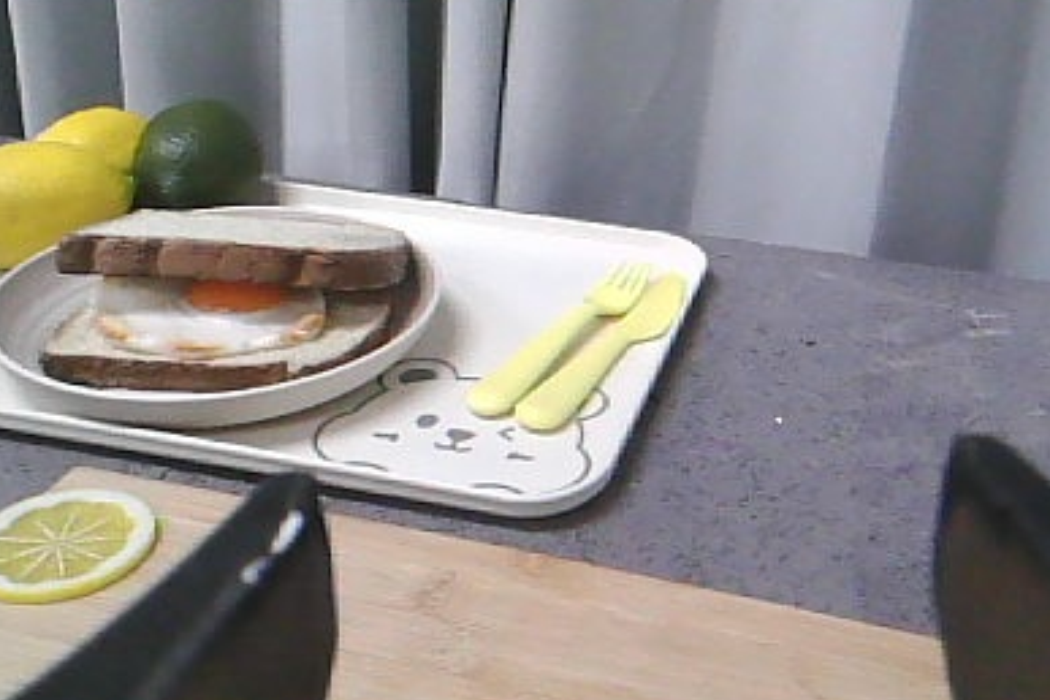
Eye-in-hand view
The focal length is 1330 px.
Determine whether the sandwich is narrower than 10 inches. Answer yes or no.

yes

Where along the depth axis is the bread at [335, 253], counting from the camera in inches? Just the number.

23.0

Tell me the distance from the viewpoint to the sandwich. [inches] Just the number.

23.4

